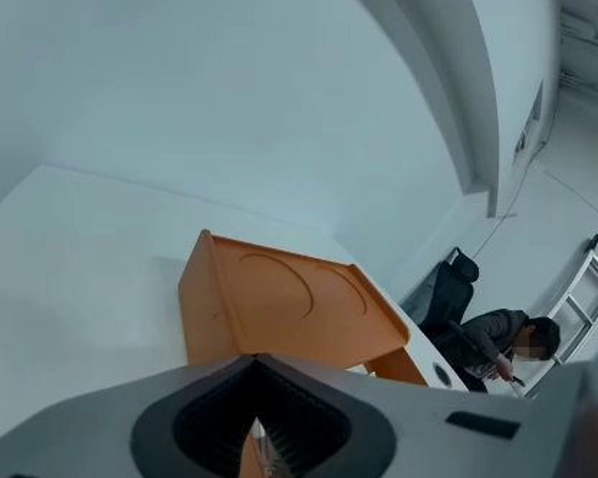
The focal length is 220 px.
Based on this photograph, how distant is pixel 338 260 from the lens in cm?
61.9

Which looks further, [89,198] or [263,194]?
[263,194]

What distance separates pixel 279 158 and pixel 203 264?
38.7 centimetres

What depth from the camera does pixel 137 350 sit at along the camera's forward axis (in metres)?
0.13

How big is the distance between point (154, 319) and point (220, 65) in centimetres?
40.9

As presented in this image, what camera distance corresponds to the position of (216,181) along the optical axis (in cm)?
43.4

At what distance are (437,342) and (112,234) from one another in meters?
1.56

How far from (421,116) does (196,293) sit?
0.86 m

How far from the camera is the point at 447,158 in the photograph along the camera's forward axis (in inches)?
36.51

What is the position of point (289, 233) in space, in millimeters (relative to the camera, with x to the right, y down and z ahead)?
(-24, -15, 569)

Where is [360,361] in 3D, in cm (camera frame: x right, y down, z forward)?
(5.8, 10.7, 17.9)

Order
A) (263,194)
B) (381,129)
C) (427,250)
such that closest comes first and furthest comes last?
(263,194), (381,129), (427,250)

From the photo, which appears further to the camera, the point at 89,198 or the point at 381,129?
the point at 381,129

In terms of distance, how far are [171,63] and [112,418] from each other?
1.430 feet

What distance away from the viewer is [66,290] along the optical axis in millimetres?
119

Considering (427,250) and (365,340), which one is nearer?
(365,340)

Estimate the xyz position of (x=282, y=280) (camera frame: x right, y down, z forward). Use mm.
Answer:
(-15, 40, 208)

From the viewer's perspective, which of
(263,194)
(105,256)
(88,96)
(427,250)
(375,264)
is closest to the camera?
(105,256)

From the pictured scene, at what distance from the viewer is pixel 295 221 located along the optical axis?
638 mm

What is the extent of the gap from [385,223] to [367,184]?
28.3 centimetres

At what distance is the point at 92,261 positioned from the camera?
0.519ft

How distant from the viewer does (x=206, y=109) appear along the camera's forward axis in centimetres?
33.9

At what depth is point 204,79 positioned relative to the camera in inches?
12.09
